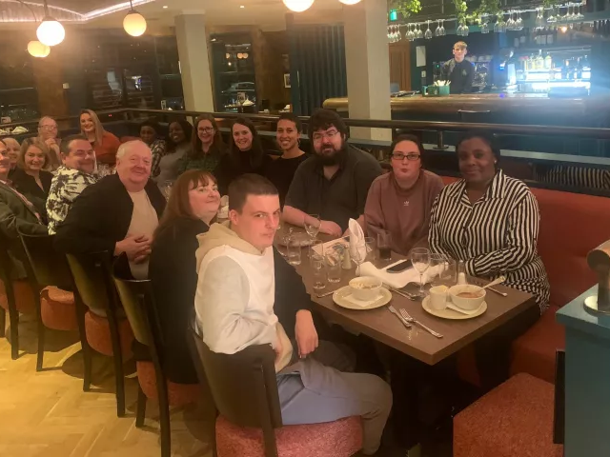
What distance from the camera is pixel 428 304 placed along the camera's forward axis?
2248mm

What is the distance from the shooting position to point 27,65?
12.1 m

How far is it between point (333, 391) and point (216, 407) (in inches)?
15.9

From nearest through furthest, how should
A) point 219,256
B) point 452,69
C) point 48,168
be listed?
point 219,256, point 48,168, point 452,69

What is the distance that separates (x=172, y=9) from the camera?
8.65 m

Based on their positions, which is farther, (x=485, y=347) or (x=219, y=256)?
(x=485, y=347)

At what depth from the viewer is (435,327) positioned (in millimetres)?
2094

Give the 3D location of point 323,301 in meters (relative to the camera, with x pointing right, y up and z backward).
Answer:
(0.07, -0.29, -2.40)

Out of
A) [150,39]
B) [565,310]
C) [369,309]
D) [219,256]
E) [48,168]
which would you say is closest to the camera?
[565,310]

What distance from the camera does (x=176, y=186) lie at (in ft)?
8.46

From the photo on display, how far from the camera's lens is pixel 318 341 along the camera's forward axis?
255cm

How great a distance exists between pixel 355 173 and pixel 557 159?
1171 mm

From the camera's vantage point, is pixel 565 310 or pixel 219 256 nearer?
pixel 565 310

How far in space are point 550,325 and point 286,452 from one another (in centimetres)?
134

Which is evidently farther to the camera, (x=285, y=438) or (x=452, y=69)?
(x=452, y=69)

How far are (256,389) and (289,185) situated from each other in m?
2.85

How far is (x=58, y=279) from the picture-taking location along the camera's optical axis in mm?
3486

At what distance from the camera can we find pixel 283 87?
46.1ft

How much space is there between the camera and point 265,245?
212 centimetres

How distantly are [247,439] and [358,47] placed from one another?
4.31 m

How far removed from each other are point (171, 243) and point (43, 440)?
1.46m

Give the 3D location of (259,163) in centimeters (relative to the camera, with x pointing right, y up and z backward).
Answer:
(-36, 52, -483)

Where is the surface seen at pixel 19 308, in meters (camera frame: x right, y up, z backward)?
(-1.89, -0.53, -4.00)
